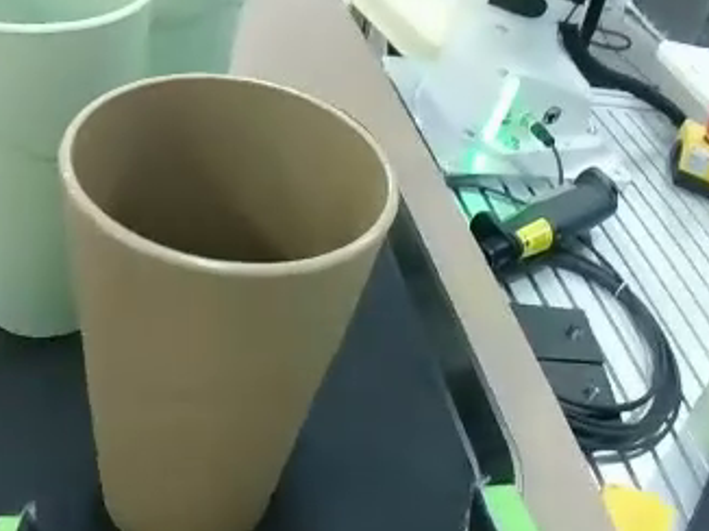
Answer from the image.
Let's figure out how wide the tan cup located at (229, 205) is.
0.072 m
